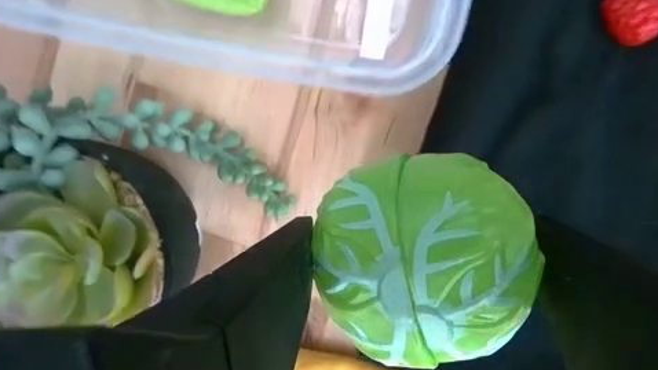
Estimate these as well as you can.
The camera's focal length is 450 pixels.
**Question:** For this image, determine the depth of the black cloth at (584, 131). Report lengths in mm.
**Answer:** 199

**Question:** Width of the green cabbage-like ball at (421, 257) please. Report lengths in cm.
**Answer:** 4.7

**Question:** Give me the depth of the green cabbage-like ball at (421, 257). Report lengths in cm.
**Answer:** 8.8

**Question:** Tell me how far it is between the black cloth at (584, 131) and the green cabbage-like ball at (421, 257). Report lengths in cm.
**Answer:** 14.1

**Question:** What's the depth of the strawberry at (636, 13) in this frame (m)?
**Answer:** 0.188

